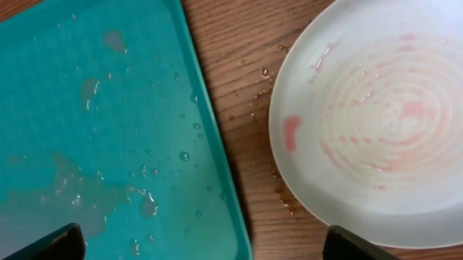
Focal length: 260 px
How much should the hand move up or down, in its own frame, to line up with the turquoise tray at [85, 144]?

down by 3.7 centimetres

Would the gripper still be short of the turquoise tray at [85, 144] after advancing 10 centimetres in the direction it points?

yes

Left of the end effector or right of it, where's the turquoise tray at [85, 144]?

left

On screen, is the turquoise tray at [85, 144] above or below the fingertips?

above

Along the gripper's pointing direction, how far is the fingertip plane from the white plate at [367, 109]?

approximately 11.6 centimetres

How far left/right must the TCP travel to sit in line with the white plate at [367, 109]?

right by 12.2 centimetres

